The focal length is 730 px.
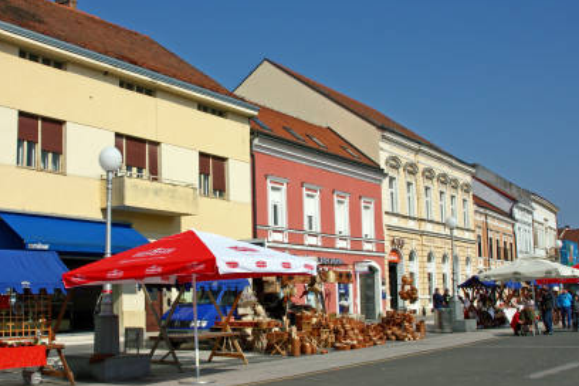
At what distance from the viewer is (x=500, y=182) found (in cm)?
7178

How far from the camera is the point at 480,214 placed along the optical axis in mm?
57278

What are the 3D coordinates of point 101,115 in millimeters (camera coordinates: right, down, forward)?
(-6212, -2558, 23694)

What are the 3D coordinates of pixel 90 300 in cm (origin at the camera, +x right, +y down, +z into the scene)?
(-677, 364, 2424)

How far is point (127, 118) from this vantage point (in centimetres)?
2465

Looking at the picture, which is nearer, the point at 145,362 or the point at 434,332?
the point at 145,362

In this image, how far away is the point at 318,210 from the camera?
34.9 m

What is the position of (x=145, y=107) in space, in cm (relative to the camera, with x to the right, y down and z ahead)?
(-510, -304, 2549)

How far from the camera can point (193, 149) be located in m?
27.4

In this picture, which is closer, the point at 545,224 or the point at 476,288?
the point at 476,288

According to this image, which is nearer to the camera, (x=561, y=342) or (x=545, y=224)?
(x=561, y=342)

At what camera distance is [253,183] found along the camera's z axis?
3045cm

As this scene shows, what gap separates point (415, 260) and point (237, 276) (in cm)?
3040

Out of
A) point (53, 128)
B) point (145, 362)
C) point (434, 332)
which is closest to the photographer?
point (145, 362)

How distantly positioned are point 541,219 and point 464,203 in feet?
93.8

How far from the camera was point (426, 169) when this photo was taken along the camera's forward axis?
4645 cm

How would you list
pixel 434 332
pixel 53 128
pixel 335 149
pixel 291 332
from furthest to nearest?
1. pixel 335 149
2. pixel 434 332
3. pixel 53 128
4. pixel 291 332

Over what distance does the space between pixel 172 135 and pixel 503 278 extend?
1373 cm

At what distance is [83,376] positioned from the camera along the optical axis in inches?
541

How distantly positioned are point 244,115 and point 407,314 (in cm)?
1141

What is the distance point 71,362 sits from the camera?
14.0 m

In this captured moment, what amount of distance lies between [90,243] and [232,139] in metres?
9.80

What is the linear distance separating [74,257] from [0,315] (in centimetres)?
873
